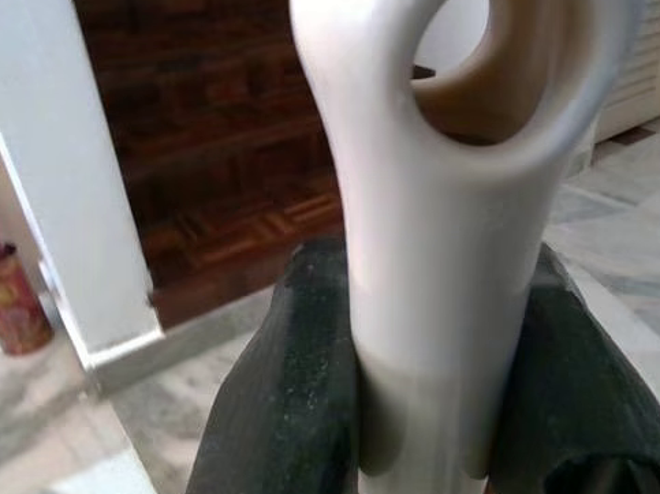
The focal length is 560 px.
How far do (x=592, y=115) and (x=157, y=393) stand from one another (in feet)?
3.689

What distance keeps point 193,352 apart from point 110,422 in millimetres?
195

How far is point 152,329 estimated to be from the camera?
3.601 feet

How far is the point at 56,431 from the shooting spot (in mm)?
1034

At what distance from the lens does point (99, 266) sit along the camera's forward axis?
98.3 cm

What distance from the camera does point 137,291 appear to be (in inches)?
41.05

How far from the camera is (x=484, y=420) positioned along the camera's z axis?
0.069 meters

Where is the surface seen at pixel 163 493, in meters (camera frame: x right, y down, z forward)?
(-0.261, 0.389, 0.916)

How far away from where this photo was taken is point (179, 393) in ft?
3.570

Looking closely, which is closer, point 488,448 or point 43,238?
point 488,448

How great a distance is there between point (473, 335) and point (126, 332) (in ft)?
3.590

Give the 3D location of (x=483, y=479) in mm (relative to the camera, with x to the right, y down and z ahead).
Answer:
(22, 34, 80)

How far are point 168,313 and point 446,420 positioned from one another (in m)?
1.078

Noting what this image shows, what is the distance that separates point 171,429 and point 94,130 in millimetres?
525

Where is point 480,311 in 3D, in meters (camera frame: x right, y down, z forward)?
(0.016, 0.007, 0.058)

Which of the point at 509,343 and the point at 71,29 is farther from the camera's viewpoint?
the point at 71,29

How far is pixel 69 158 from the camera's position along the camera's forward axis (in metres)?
0.888

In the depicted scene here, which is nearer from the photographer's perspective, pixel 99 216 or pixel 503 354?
pixel 503 354

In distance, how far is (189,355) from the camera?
1.158m

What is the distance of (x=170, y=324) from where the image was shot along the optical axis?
1.102m
